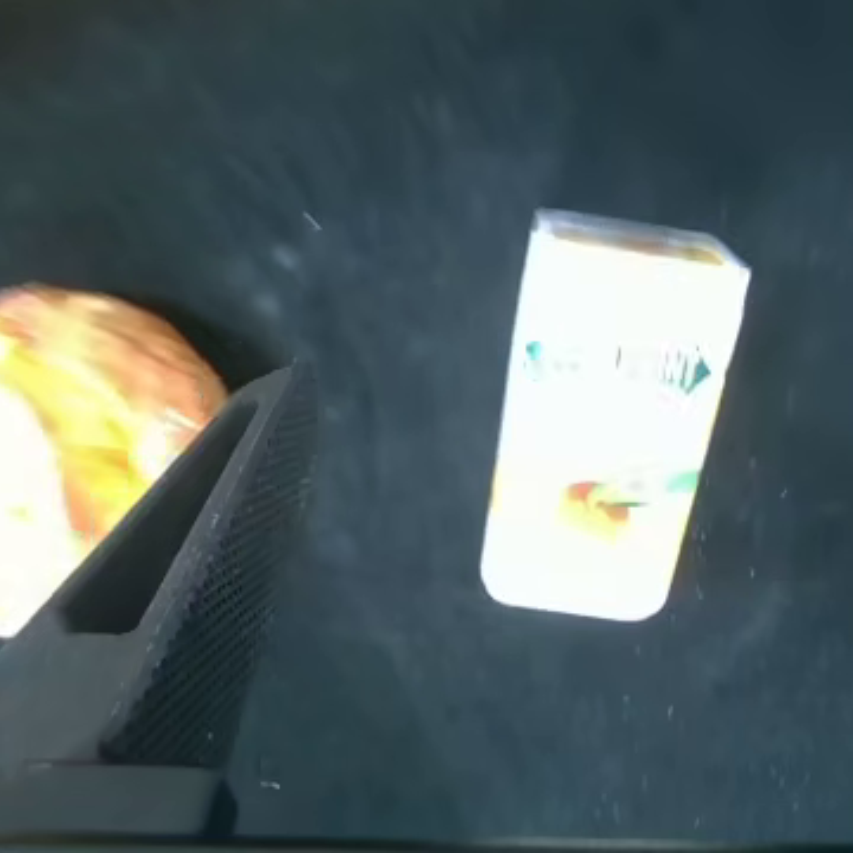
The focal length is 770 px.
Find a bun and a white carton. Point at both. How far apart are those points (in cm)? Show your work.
Bun: at (13, 463), depth ≈ 14.7 cm
White carton: at (612, 415), depth ≈ 14.4 cm
Offset in the image plane ≈ 11.5 cm
Depth offset = 14.7 − 14.4 = 0.3 cm
Total distance = √(offset in the image plane² + depth offset²) = √(11.5² + 0.3²) = 11.5 cm
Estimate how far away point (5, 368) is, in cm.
15.1
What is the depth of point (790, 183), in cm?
16.5
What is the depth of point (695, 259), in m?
0.14
